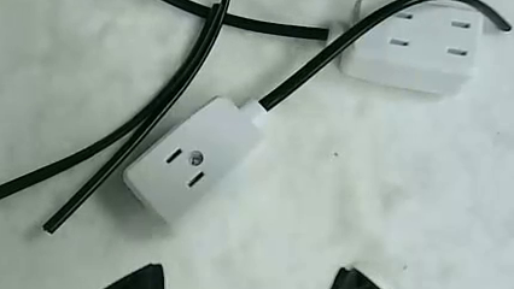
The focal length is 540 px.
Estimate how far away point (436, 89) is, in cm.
21.6
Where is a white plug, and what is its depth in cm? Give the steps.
Position in the image: (422, 49)
Edges: (364, 35), (476, 55)
Span in pixels = sqrt((476 - 364)^2 + (55 - 35)^2) = 114 px
Physical span: about 4.1 cm
Distance = focal length * physical span / span in pixels = 540 * 4.1 / 114 = 19.4 cm
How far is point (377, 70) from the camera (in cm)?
21.3
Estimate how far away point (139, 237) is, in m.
0.207
